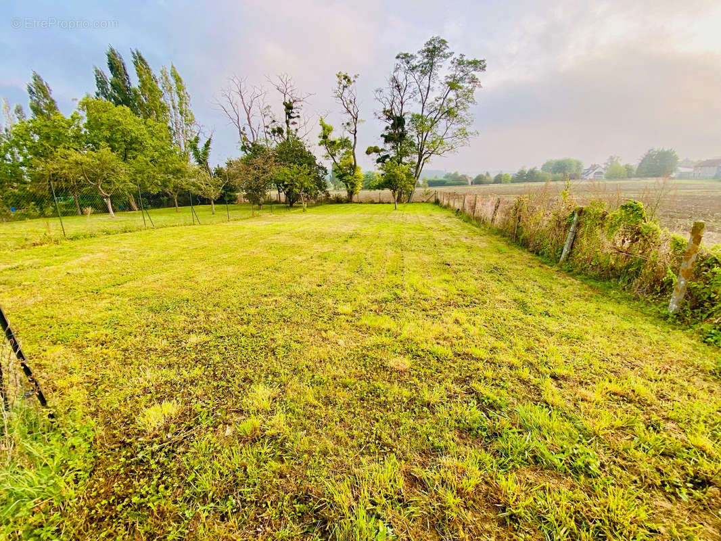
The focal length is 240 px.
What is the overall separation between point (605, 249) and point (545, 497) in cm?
501

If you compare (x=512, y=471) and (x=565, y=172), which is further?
(x=565, y=172)

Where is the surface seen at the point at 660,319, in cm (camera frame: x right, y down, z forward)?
(402, 66, 327)

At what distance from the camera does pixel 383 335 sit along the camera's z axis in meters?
2.96

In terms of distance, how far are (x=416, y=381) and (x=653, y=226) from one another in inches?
185

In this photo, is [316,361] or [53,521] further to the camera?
[316,361]

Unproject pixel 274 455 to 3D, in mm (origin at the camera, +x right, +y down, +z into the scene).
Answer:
(-563, 1218, 1603)

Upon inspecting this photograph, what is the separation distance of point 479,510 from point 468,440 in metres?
0.42

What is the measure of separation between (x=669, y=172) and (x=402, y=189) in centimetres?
1660

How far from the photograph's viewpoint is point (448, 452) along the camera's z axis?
162cm

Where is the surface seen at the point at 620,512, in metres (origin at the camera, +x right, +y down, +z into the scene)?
(1.36, 1.27, 1.28)

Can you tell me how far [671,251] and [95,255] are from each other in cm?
1153

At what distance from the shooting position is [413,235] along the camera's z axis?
9.05 m

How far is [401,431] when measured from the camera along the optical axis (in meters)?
1.75

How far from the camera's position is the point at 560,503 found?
4.36ft

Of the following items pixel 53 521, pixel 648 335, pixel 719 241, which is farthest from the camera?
pixel 719 241

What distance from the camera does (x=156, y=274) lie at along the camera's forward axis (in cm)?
493

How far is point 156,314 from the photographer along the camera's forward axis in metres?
3.38

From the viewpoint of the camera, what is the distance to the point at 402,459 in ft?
5.16

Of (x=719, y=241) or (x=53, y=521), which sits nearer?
(x=53, y=521)

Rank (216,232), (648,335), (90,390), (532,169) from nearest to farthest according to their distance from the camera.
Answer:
(90,390), (648,335), (216,232), (532,169)

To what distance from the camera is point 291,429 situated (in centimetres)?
177

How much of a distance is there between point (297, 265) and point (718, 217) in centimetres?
1270
